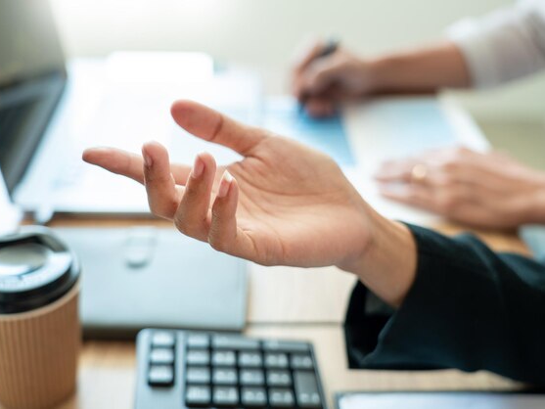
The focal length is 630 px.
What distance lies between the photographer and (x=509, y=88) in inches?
69.1

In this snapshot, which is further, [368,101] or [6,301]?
[368,101]

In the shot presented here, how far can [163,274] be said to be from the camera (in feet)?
1.99

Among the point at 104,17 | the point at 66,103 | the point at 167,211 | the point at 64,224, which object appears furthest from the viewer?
the point at 104,17

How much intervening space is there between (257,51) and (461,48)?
627mm

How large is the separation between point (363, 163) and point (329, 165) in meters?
0.39

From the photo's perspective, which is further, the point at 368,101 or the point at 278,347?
the point at 368,101

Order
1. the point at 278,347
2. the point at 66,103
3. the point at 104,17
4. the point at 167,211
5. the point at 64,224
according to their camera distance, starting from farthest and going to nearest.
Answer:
the point at 104,17, the point at 66,103, the point at 64,224, the point at 278,347, the point at 167,211

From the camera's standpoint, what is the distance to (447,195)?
2.47 ft

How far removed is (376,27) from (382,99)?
1.90 ft

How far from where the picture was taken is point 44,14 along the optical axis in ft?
2.81

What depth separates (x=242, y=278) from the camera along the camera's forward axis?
0.61m

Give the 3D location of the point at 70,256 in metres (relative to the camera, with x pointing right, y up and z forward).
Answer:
(-0.15, -0.04, 0.46)

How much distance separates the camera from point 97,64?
40.4 inches

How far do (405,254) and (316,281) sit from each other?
0.15 m

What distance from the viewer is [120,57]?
1.06m

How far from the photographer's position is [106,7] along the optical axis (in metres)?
1.43

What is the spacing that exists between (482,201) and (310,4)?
2.93 ft

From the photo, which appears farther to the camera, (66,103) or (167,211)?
(66,103)

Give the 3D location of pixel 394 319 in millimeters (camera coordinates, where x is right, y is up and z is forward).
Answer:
(100, -94, 513)

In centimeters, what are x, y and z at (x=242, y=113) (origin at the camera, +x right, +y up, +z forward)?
(-4, 13, 92)

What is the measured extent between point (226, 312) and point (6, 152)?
30cm

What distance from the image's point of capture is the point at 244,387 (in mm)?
485
